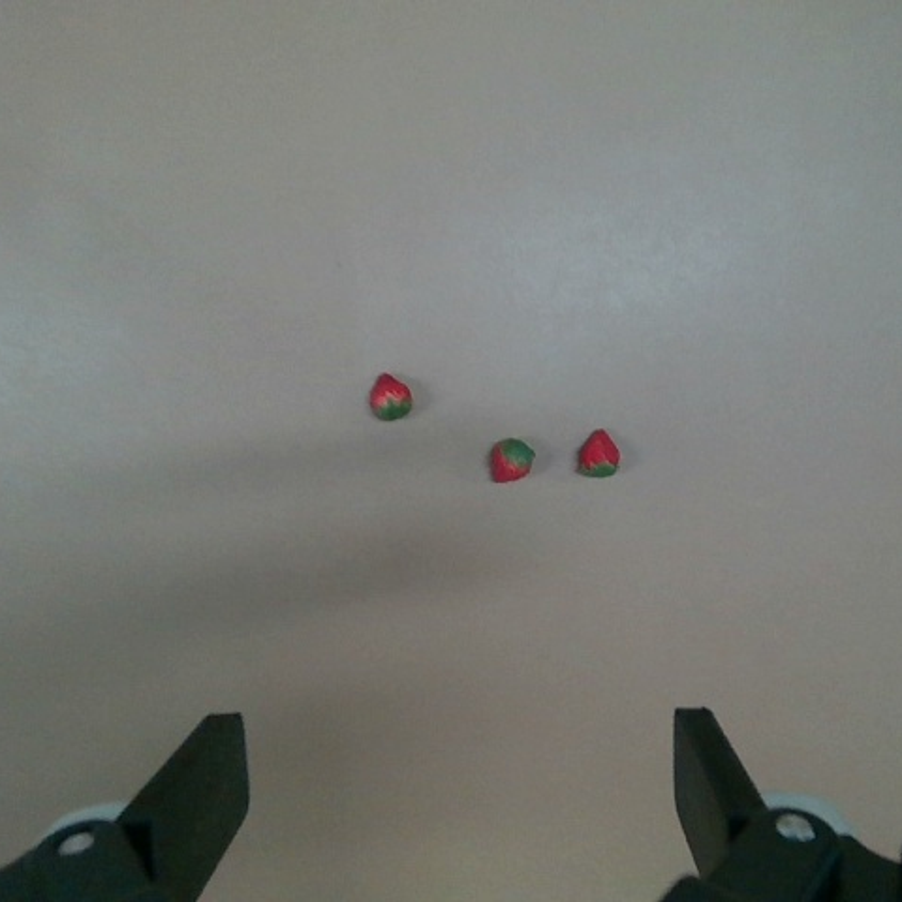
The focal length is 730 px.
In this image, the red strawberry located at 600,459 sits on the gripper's right.
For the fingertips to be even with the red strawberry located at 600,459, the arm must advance 40.0 centimetres.
